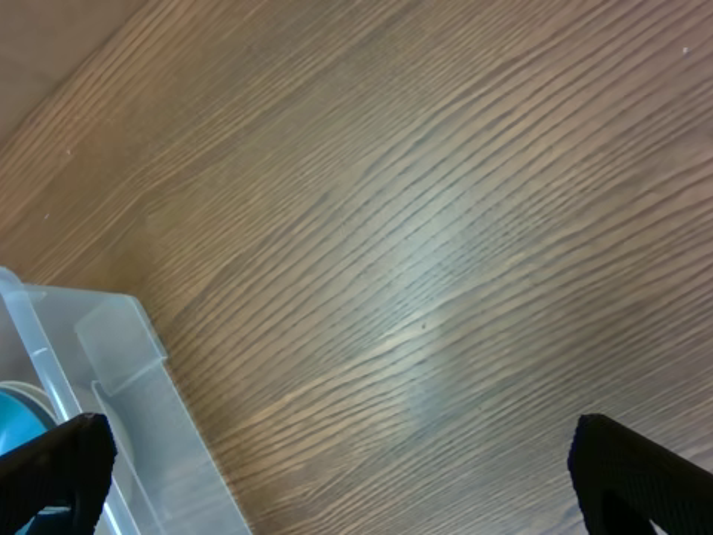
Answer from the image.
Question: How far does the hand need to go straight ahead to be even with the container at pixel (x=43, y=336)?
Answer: 18.5 cm

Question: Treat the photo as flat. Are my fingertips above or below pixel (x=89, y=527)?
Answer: above

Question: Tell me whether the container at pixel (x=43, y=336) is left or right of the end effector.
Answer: left

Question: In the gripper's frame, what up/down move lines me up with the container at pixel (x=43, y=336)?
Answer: 9.6 cm down

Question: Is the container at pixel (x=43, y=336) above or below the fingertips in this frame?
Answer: above

